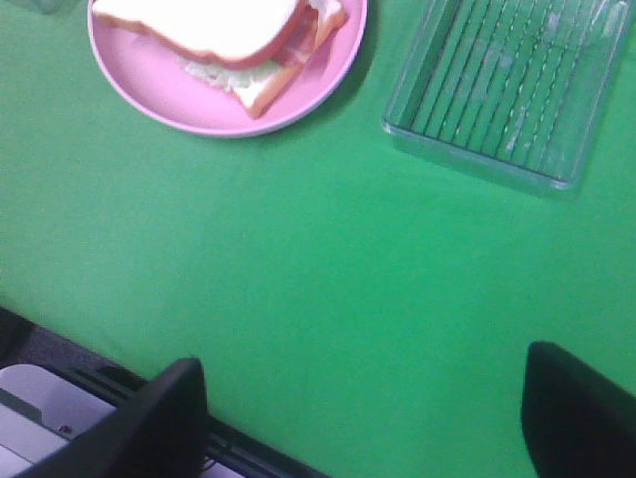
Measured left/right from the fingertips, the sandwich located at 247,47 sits 0.067m left.
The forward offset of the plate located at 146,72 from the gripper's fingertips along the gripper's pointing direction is 0.343m.
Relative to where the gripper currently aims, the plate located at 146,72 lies 0.150m left and 0.044m up.
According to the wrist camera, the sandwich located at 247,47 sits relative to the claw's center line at 0.063m up.
